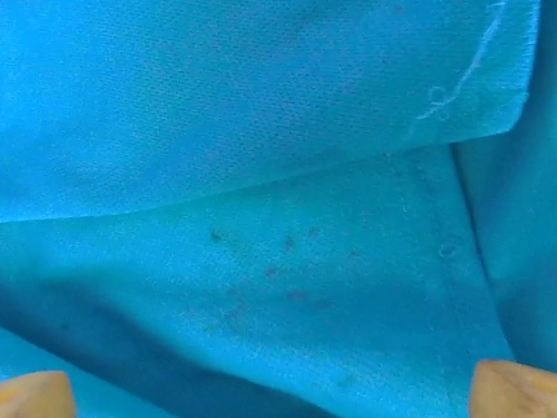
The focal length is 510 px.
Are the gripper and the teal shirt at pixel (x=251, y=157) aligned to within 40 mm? Yep
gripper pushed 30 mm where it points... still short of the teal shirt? Yep
